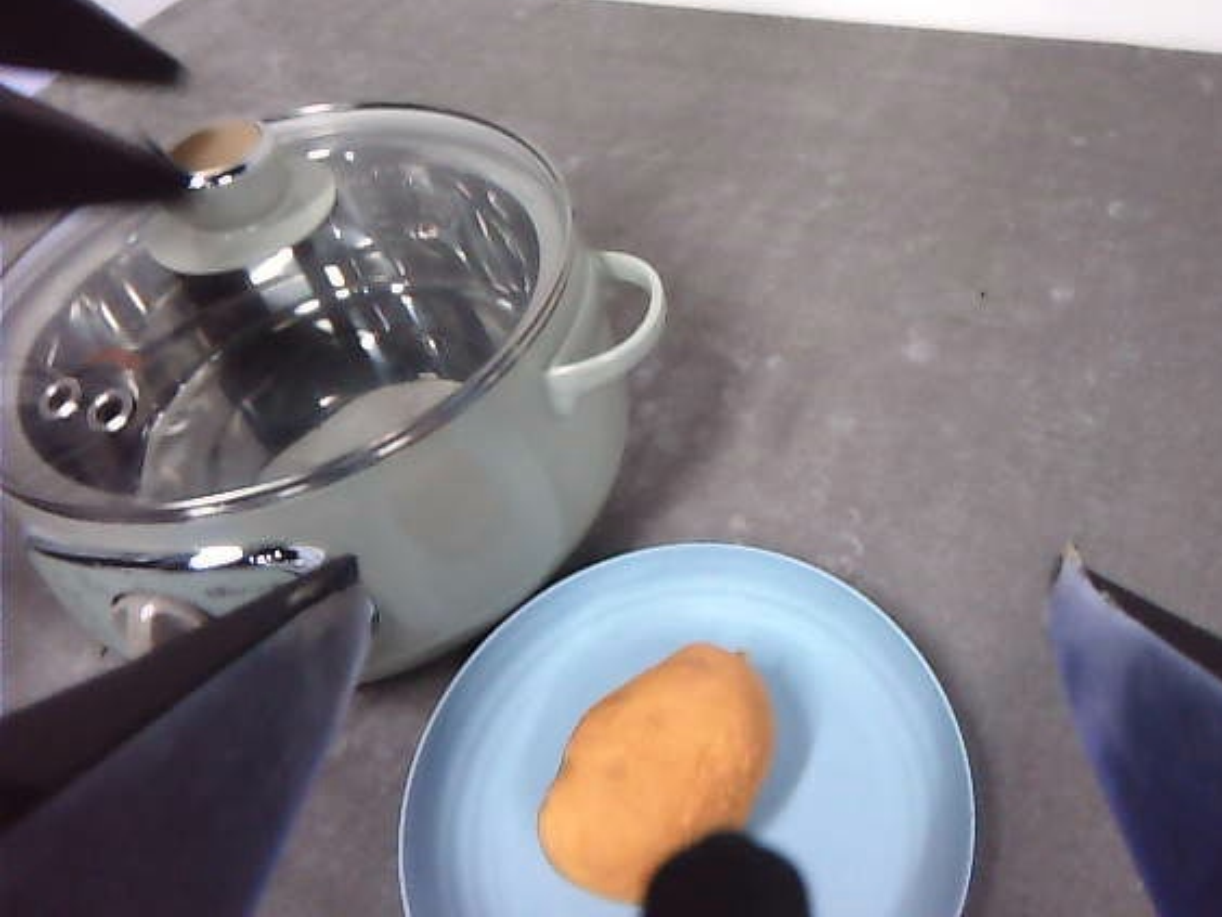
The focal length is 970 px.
Prompt: If this photo were rotated 90 degrees clockwise, would the lid end up above or below the potato?
Response: Above

Prompt: Which word wrongly describes where the potato is relative to the lid, left or right?
Response: Left

